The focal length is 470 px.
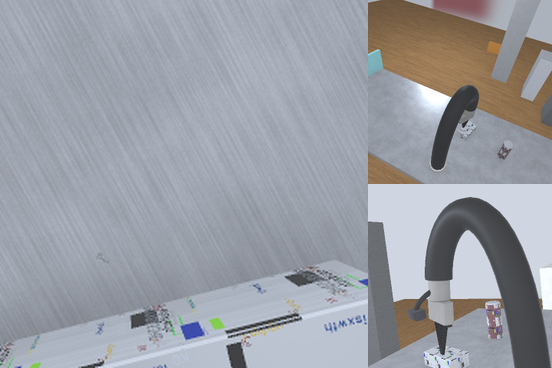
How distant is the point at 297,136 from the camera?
167 millimetres

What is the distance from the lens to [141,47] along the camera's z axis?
0.521 ft

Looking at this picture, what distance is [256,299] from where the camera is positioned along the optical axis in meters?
0.146

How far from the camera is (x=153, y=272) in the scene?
0.162m

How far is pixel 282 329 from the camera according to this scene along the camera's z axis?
0.126 m
